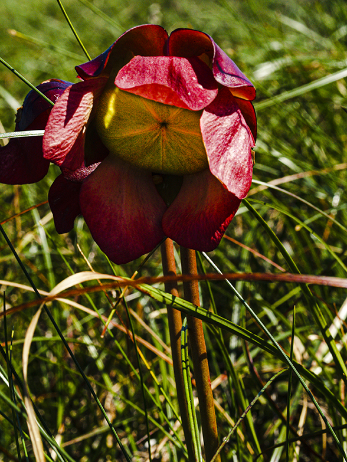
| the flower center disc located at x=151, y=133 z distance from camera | 14 centimetres |
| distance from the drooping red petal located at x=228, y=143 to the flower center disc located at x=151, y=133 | 2 centimetres |
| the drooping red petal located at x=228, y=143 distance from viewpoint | 13 centimetres |
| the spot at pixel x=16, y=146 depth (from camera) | 15 centimetres |
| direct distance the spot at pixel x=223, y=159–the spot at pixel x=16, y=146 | 6 centimetres |
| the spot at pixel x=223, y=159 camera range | 13 centimetres |
